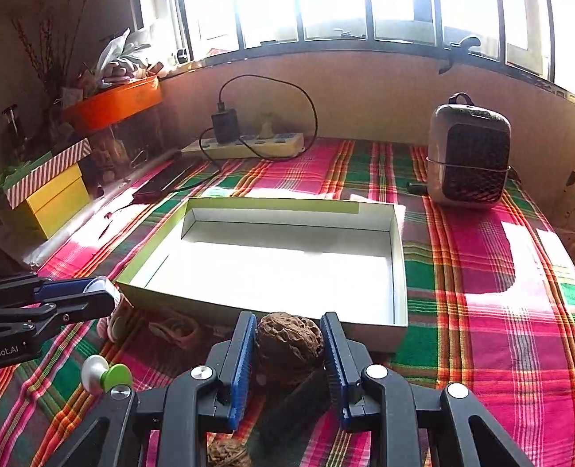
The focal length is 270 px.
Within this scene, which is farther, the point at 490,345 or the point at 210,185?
the point at 210,185

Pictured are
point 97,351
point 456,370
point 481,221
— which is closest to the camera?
point 456,370

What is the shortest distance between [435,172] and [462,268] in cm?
12.9

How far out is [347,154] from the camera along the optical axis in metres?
0.478

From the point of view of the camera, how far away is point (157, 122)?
61.6 centimetres

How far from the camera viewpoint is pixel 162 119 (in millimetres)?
631

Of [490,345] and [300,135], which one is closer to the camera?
[490,345]

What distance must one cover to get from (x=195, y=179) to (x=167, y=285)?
26.1 cm

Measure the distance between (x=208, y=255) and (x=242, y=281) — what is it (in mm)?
58

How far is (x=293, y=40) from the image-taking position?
472 millimetres

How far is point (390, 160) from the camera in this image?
44.5cm

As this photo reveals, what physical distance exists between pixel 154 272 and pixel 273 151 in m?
0.313

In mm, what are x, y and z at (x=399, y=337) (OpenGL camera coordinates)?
(74, -67, -159)

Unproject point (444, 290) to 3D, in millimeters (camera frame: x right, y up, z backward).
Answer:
(140, -49, -210)

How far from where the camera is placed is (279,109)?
555 mm

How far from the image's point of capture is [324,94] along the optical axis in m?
0.509

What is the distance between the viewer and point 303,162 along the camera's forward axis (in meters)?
0.461

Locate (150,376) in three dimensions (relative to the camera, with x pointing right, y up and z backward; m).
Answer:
(-0.107, -0.109, -0.172)

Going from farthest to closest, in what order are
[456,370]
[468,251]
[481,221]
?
[481,221], [468,251], [456,370]

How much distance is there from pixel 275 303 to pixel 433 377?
0.139m

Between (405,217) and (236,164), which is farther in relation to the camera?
(236,164)

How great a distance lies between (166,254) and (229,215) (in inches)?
3.45

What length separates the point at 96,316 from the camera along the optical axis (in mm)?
144
